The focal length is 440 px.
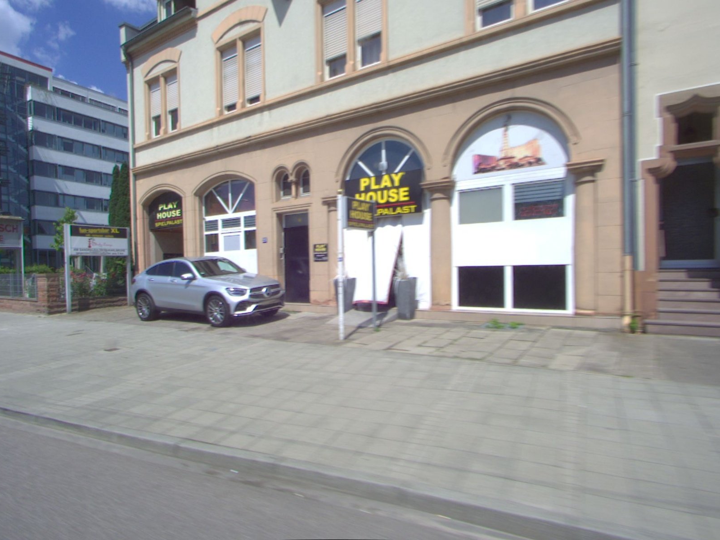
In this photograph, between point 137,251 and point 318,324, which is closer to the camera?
point 318,324

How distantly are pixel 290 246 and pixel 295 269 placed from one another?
656mm

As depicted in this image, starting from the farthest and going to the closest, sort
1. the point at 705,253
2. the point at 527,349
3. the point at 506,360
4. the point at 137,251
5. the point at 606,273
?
the point at 137,251 → the point at 705,253 → the point at 606,273 → the point at 527,349 → the point at 506,360

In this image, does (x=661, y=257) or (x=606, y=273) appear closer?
(x=606, y=273)

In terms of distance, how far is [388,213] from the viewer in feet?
34.6

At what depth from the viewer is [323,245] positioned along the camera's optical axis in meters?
11.6

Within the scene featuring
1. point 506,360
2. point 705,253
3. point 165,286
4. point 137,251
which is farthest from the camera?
point 137,251

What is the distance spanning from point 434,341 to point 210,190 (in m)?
9.98

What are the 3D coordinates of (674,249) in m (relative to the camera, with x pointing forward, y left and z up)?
(9.20, -6.24, 0.39)

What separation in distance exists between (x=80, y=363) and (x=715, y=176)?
38.6ft

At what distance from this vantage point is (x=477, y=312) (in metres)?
9.48

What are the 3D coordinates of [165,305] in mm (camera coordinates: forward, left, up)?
(11086, 5013, -869)

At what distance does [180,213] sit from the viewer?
15.4 m

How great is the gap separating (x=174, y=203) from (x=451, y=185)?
413 inches

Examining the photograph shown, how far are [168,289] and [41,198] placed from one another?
168 feet

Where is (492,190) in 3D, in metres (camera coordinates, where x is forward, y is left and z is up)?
(9.53, -2.77, 1.61)

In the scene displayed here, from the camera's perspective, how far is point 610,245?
8.19m

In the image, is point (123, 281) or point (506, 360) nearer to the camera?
point (506, 360)

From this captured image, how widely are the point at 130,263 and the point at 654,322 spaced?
51.9ft

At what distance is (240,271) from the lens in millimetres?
11746

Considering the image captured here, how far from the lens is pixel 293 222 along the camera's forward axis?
12647mm

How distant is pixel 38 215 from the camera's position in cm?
4606

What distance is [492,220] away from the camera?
31.3 feet
